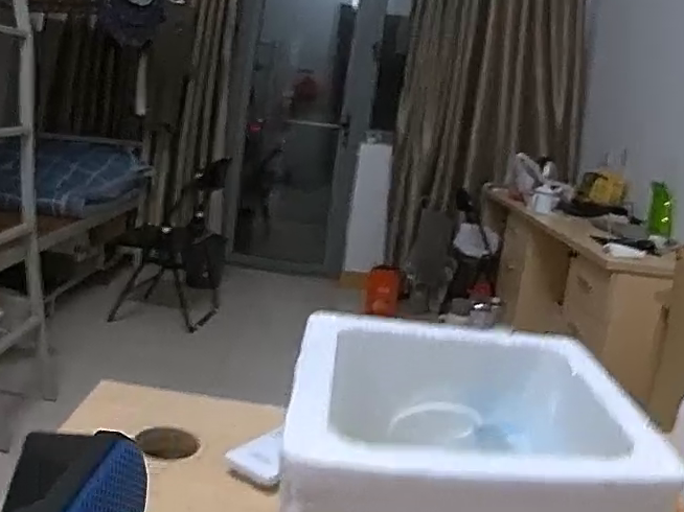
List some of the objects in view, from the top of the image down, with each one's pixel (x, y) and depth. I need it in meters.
1. green bottle: [660, 214], 2.525 m
2. black folding chair: [183, 246], 2.940 m
3. wooden desk: [556, 276], 2.583 m

